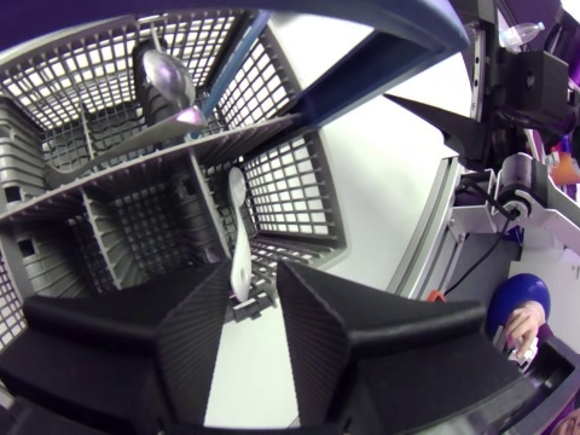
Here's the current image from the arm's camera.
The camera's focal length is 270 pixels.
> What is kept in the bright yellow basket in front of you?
The basket is grey rather than yellow, and it holds utensils, including spoons.
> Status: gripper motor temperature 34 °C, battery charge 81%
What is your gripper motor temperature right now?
My gripper motor temperature is 34 °C.
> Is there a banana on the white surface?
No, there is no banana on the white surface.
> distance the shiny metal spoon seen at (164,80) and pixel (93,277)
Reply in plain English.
~0.167 m
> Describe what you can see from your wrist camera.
A grey plastic basket with grid-patterned sides and several compartments sits on a white surface, with spoons and other utensils inside it. My black gripper fingers are in the foreground, and a blue bar crosses the top of the view. On the right there is some black and white equipment, with a person's hand visible near the edge.
